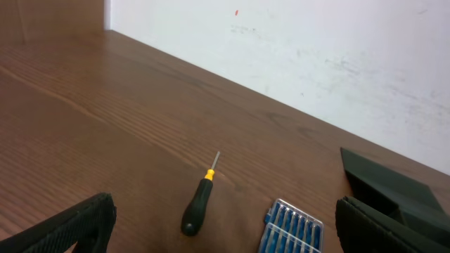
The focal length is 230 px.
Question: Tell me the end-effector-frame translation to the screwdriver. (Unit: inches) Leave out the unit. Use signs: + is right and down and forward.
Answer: [-1.4, +5.0, +4.7]

